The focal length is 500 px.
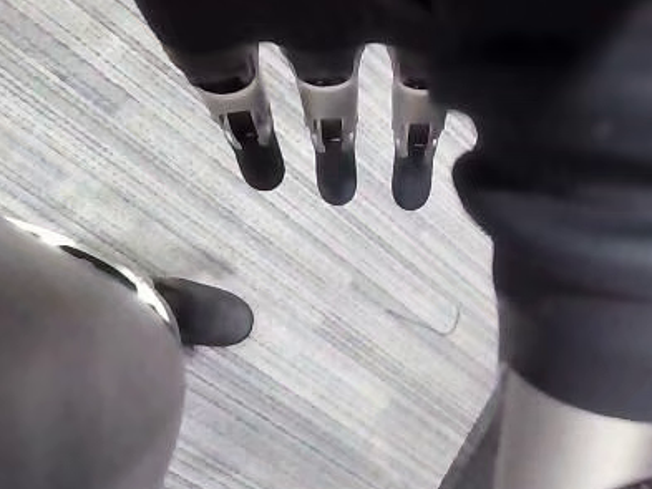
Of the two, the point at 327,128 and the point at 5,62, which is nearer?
the point at 327,128

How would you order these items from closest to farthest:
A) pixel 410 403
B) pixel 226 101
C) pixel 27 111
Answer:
pixel 226 101 → pixel 27 111 → pixel 410 403

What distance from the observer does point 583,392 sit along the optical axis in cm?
6.7

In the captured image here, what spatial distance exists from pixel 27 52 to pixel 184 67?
1.829 feet

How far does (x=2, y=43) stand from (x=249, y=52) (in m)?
0.571

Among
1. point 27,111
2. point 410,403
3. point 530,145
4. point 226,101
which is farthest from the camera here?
point 410,403

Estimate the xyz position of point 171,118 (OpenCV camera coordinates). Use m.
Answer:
(-0.165, -0.134, 0.605)

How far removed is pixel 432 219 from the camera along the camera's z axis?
669 mm

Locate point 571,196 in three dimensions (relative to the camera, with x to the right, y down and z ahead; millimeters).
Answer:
(31, -6, 61)

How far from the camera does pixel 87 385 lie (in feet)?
0.591

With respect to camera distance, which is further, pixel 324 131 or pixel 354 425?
pixel 354 425

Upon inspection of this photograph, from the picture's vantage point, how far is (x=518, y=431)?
0.077 meters

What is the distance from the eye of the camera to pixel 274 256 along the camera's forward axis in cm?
61.1

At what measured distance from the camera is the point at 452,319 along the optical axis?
0.658m

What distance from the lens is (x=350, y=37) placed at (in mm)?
84

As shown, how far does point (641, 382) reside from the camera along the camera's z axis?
0.064 m

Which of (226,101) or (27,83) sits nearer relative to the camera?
(226,101)

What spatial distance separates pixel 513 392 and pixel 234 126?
11.3cm

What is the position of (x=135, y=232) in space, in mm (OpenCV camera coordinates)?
(-202, -9, 581)

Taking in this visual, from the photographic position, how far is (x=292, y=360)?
598 millimetres

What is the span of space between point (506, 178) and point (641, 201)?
1.7 cm

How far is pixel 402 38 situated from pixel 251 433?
56.4 centimetres

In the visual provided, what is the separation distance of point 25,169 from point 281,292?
280mm
